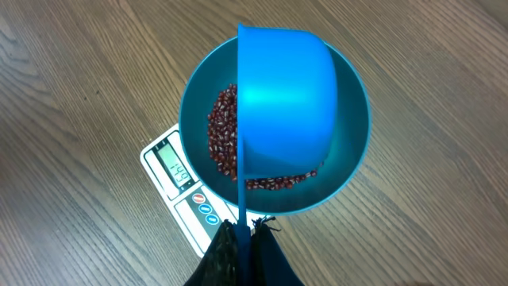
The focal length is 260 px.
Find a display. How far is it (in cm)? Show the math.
Pixel: (178, 173)
Endpoints: (162, 147), (184, 182)
Span in the image = sqrt((184 - 162)**2 + (182 - 147)**2) = 41 px
Actual span ~ 5.1 cm
Depth = focal length * actual span / span in the image = 260 * 5.1 / 41 = 32.3 cm
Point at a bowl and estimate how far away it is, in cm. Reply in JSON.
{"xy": [282, 202], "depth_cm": 24.3}
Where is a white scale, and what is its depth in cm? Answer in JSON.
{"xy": [200, 210], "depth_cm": 29.9}
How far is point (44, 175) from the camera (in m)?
0.335
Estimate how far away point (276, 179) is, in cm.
26.9
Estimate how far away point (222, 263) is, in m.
0.062
